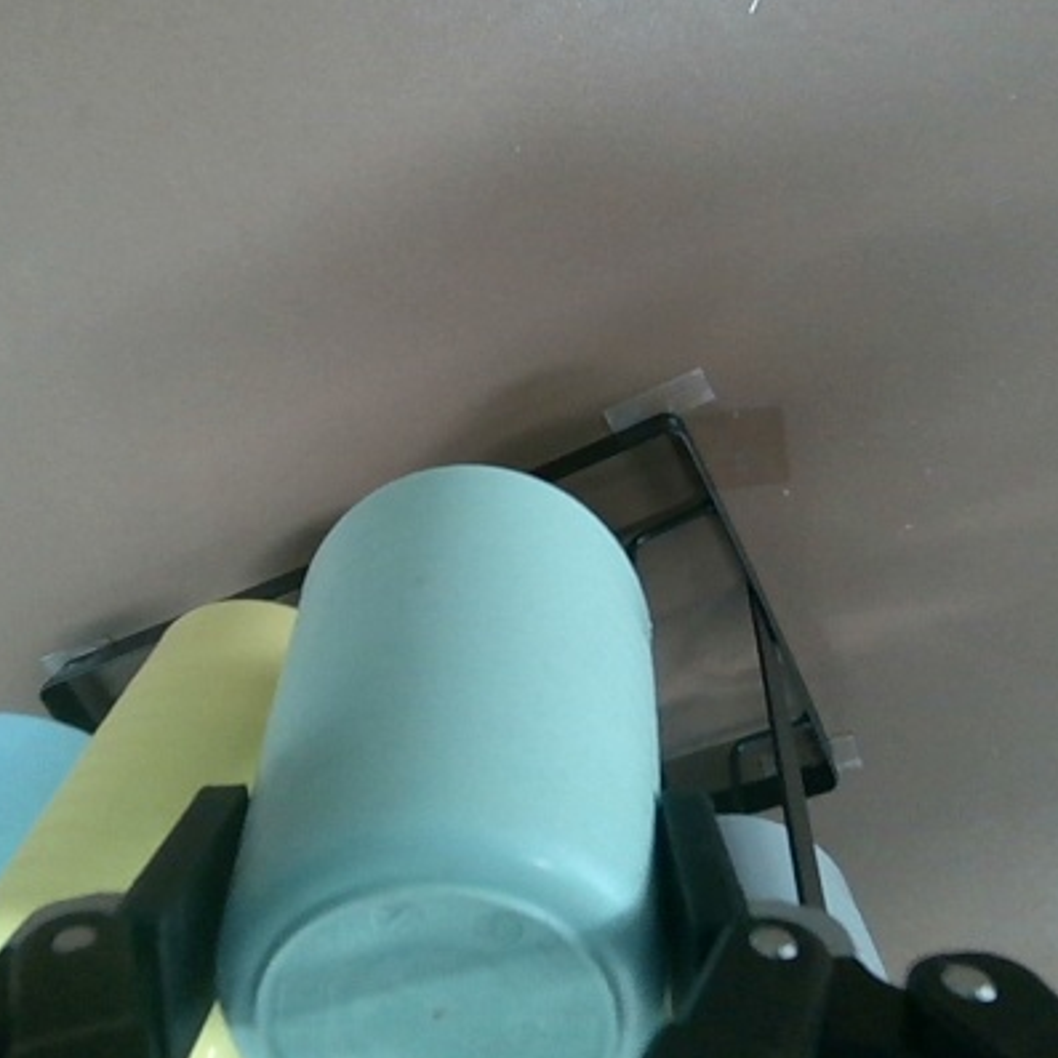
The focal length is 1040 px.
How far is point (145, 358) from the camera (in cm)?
29.8
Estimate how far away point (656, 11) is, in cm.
25.1
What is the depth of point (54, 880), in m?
0.181
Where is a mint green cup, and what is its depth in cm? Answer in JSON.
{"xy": [435, 934], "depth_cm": 12.1}
